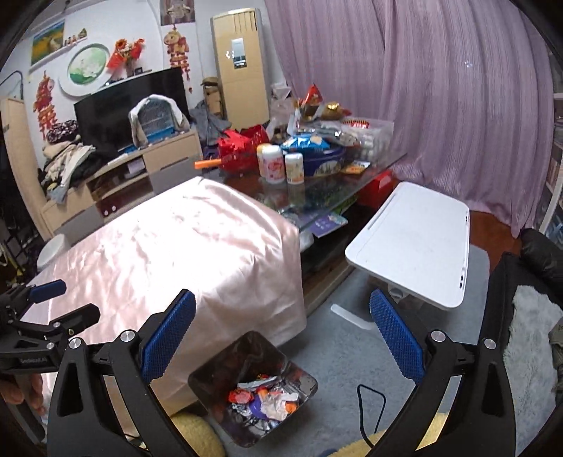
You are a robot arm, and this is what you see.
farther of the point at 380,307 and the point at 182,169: the point at 182,169
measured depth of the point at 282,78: 187 cm
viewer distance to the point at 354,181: 60 cm
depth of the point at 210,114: 171 cm
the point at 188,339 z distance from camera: 32 cm
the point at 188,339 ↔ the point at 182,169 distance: 160 cm
